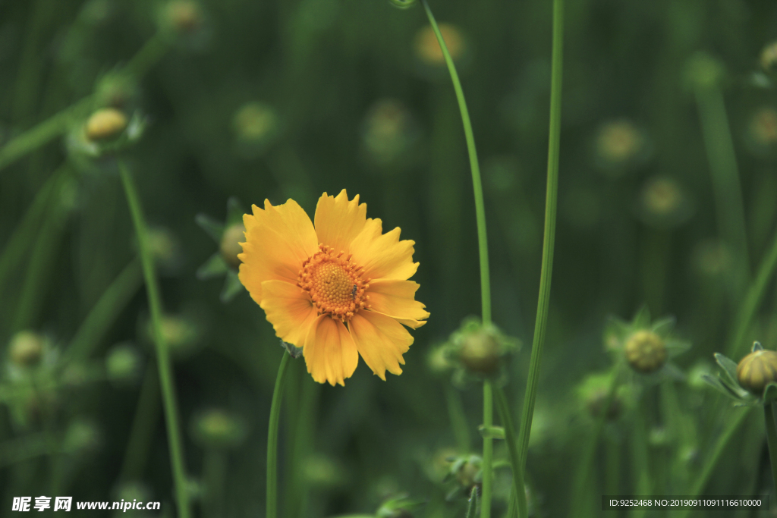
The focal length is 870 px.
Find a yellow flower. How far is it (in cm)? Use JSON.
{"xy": [332, 284], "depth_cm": 18.2}
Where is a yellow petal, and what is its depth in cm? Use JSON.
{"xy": [275, 246], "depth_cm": 17.6}
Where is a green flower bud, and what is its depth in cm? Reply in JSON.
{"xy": [218, 428], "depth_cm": 27.8}
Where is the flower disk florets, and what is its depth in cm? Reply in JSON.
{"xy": [334, 284], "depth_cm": 18.2}
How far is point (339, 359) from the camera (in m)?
0.177
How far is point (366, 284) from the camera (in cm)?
18.8
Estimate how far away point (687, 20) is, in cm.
40.6
